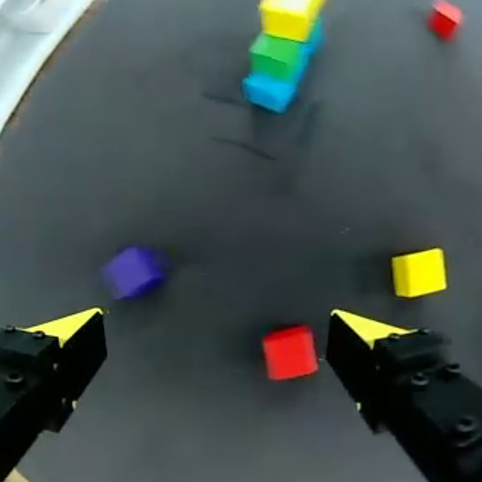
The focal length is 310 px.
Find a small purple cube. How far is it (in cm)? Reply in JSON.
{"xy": [134, 272], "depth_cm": 22.6}
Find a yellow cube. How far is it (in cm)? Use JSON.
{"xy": [422, 269], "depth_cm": 18.0}
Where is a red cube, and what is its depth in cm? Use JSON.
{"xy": [287, 349], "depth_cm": 19.0}
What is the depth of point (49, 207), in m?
0.296
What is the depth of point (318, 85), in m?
0.261
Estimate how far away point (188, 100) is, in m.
0.287
